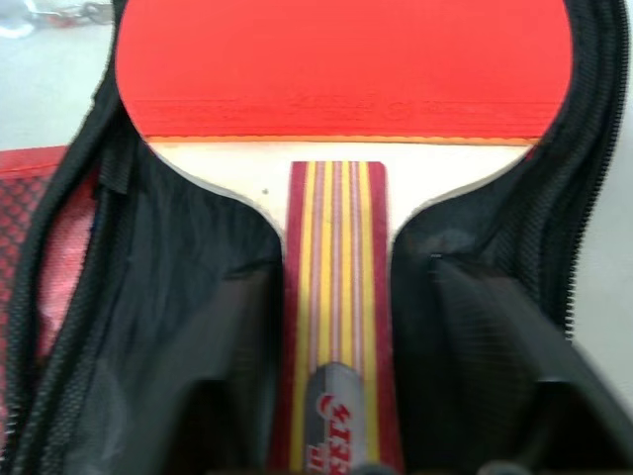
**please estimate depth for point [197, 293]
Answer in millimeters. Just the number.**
110

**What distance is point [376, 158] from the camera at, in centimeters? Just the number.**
10.1

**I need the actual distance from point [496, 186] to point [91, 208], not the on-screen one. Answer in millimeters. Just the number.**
116

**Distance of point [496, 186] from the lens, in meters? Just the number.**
0.102

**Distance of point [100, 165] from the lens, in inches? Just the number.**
4.8

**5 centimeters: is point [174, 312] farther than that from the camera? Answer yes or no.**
yes

